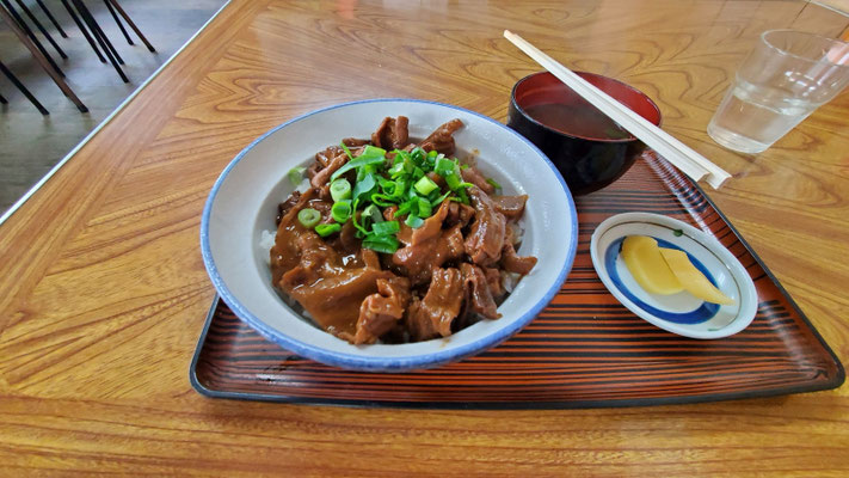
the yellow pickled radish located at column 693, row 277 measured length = 5 cm
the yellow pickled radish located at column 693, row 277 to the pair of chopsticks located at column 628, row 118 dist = 9 cm
